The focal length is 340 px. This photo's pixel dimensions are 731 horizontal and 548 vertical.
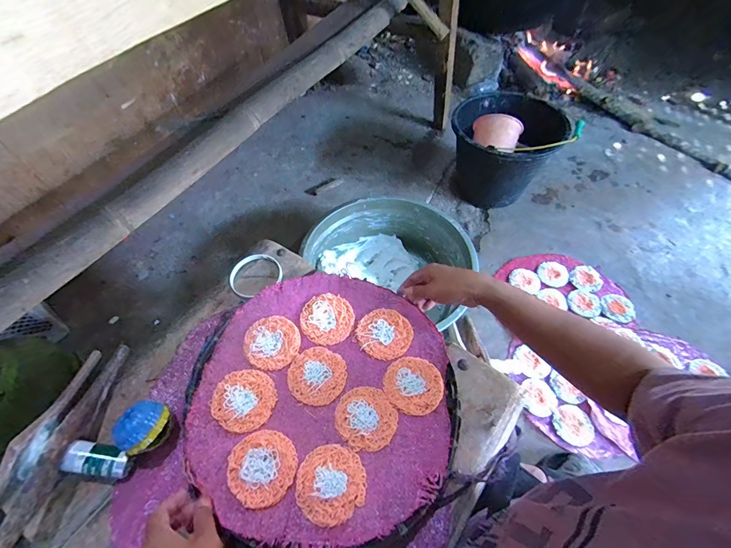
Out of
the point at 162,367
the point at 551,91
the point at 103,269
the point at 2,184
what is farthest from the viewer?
the point at 551,91

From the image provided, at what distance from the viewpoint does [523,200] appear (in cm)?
112.5

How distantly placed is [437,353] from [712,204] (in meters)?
1.24

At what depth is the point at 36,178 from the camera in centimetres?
90.7

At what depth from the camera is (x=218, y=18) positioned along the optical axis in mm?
1151

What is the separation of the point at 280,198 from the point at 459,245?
2.167 feet

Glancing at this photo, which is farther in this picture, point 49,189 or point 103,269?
point 103,269

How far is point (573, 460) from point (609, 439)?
0.13m

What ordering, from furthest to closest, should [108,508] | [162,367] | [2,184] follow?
[2,184] → [162,367] → [108,508]

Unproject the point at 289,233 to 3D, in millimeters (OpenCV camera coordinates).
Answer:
(-258, -139, 1150)

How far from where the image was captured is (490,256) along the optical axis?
1025 millimetres

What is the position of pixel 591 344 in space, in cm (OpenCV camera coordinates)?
(26.7, 8.3, 40.1)

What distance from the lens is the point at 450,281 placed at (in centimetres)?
46.1

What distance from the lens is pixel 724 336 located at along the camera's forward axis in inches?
33.49

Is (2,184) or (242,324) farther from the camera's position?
(2,184)

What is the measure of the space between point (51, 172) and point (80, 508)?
3.001 feet

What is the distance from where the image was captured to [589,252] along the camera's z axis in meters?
0.99

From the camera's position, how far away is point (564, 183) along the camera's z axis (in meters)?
1.17

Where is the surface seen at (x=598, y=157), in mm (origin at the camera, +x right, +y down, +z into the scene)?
(859, -432, 1247)

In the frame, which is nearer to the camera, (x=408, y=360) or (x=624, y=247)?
(x=408, y=360)

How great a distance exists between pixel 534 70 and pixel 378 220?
115.8 cm

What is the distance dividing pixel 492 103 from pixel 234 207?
0.93 metres

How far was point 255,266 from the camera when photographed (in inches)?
24.41
